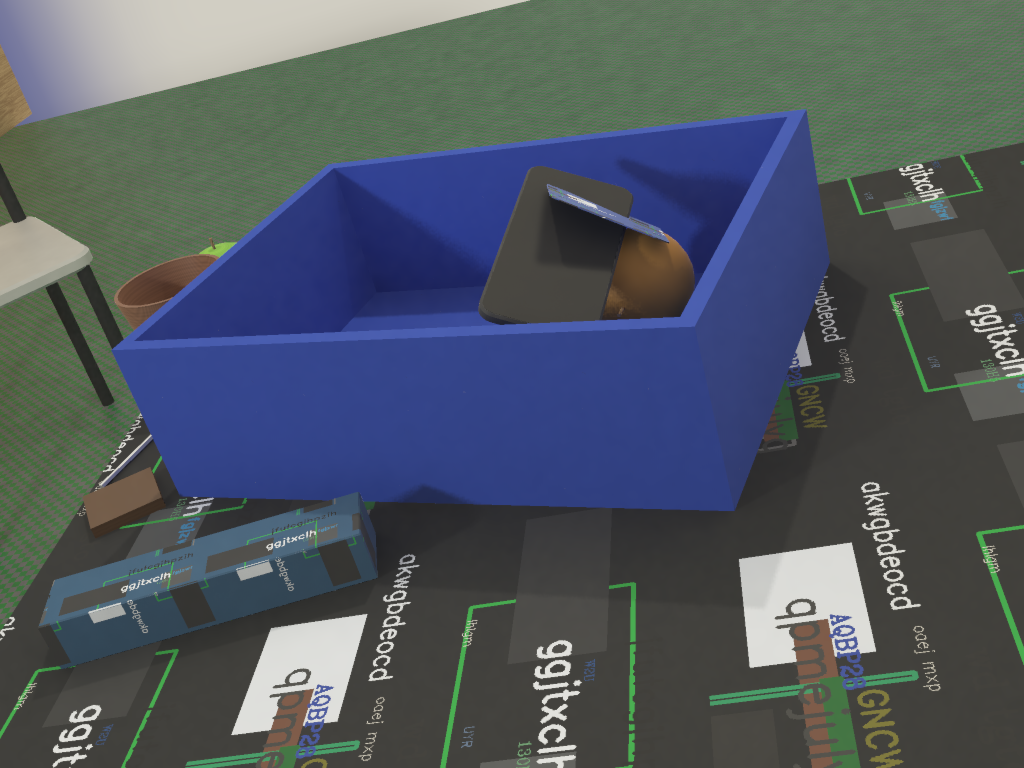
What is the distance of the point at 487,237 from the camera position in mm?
1033

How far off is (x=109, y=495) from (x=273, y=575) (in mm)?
224

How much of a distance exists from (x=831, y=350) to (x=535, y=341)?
238 millimetres

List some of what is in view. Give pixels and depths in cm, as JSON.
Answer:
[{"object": "tile", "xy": [123, 502], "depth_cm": 89.2}, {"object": "box", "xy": [210, 580], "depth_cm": 73.6}]

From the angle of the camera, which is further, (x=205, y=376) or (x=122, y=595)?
(x=205, y=376)

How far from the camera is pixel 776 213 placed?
810 millimetres

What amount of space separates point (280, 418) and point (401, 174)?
0.968ft

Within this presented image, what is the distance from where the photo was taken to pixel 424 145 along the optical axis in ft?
12.909

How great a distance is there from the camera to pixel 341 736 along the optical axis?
0.642 meters

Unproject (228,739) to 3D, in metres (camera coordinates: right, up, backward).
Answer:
(-0.147, -0.184, -0.662)

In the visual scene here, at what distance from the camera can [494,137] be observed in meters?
3.824

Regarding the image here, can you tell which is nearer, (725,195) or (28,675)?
(28,675)

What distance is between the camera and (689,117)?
353.0cm

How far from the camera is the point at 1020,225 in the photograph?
91.7 centimetres

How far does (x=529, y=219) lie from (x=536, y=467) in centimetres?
19.6

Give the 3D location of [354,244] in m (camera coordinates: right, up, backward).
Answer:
(-0.133, 0.118, -1.079)

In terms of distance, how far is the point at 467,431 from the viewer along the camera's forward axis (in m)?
0.760

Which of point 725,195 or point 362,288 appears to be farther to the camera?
point 362,288
